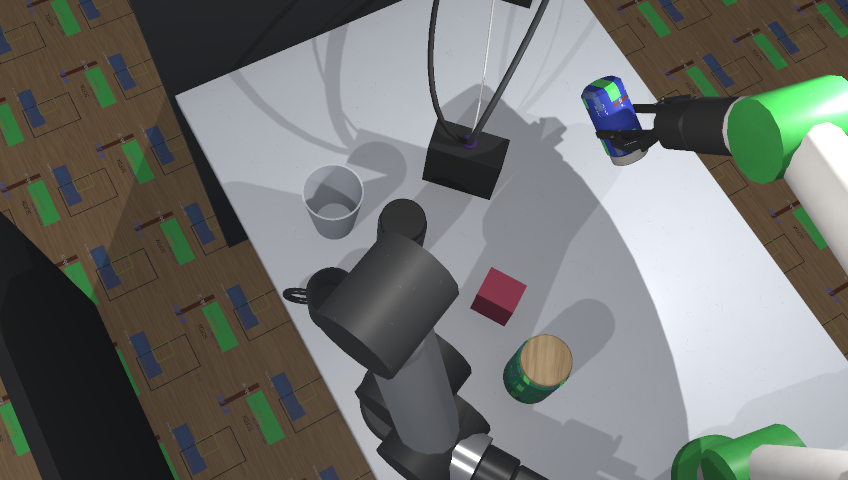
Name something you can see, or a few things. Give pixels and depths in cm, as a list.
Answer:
- jar (612, 115): 116.3 cm

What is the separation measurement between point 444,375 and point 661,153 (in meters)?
0.65

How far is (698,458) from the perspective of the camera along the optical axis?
3.936 ft

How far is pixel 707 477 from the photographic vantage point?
3.652ft

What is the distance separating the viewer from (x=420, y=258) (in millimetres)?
853

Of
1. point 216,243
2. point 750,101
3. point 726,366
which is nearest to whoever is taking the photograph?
point 750,101

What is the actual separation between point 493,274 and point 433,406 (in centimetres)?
29.7

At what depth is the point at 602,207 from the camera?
4.497 feet

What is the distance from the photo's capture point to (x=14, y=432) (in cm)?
185.4

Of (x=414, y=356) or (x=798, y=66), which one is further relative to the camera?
(x=798, y=66)

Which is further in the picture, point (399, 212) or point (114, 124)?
point (114, 124)

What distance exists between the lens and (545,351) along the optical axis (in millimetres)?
1135

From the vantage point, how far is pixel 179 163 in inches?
83.47

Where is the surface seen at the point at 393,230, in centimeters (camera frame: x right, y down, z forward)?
(-4.4, -1.4, 118.1)

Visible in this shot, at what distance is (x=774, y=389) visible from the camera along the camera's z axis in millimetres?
1283

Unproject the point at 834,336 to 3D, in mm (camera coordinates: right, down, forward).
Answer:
(1046, 246, 2098)

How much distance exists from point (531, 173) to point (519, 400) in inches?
15.14

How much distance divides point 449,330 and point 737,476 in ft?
1.49
